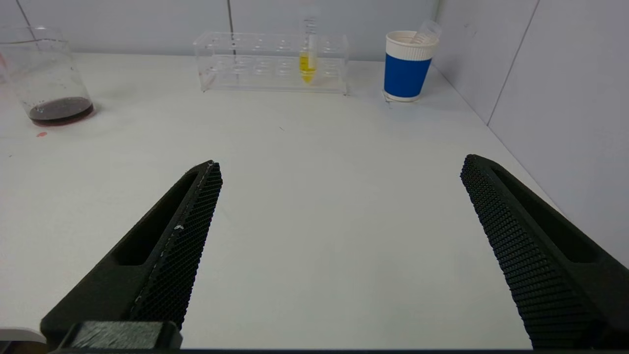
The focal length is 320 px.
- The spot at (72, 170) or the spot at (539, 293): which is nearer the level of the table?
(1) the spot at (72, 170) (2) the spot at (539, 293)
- (1)
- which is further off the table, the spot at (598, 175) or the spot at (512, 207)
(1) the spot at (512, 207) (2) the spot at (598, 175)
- (1)
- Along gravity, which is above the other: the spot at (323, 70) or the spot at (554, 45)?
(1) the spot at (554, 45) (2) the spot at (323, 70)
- (1)
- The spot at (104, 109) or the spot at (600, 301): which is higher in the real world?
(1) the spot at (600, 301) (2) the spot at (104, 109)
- (1)
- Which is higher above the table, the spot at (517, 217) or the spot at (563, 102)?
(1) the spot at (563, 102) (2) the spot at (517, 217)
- (2)
